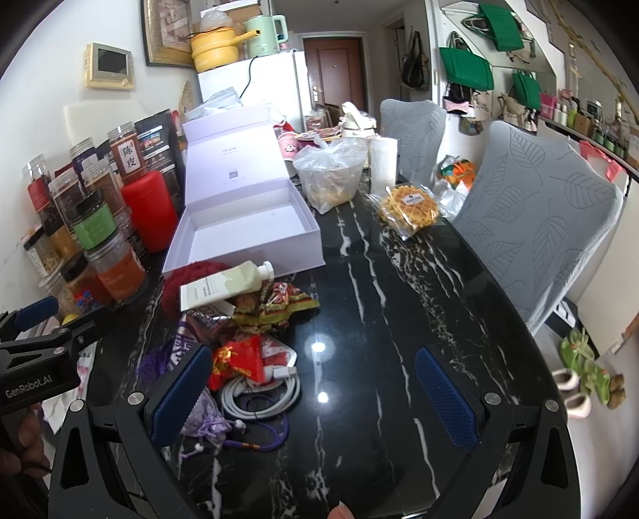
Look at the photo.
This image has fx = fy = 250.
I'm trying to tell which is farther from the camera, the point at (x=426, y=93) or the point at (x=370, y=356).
Farther: the point at (x=426, y=93)
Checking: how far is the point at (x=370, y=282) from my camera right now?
The camera is 0.312 meters from the point at (x=370, y=282).
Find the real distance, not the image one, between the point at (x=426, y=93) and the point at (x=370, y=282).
Looks like 2.171 meters.
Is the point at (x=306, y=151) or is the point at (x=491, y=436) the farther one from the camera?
The point at (x=306, y=151) sits farther back.
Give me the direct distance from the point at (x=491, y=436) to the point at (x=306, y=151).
It comes to 0.511 meters.
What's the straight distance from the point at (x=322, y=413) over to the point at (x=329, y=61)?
Somewhere around 4.210 meters.
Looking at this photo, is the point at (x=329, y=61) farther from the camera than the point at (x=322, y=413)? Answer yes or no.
yes
